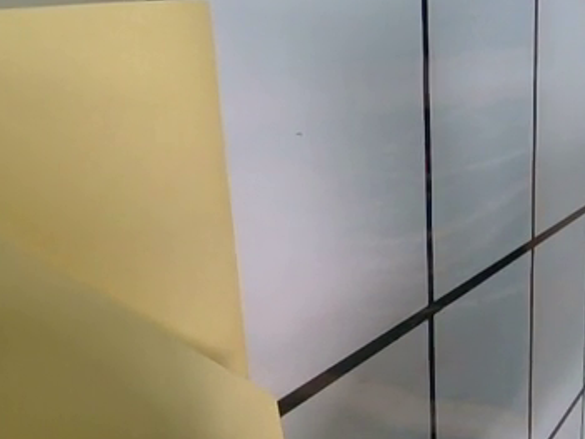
If I'm looking through this camera, how far away is the paper near <5, 297>? Answer in centimetres. Use a full sentence.
The paper near <5, 297> appears at a camera distance of 8 cm.
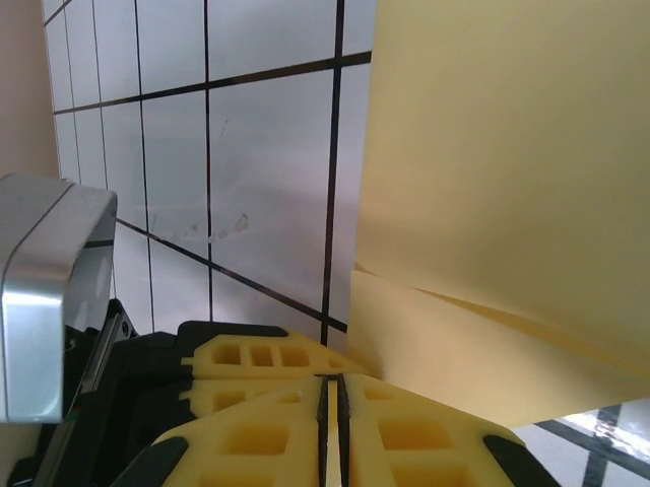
If I'm looking through this camera, how far away is the silver block near <46, 294>? Answer in centimetres. Use a full sentence.
The silver block near <46, 294> appears at a camera distance of 8 cm.
